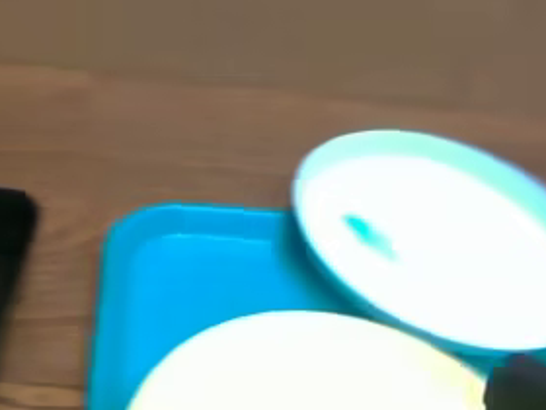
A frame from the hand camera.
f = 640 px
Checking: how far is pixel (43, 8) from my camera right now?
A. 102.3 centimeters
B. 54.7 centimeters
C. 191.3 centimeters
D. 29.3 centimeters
B.

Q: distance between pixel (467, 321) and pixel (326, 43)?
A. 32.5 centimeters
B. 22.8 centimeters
A.

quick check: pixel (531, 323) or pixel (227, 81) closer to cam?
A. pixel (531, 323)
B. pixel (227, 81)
A.

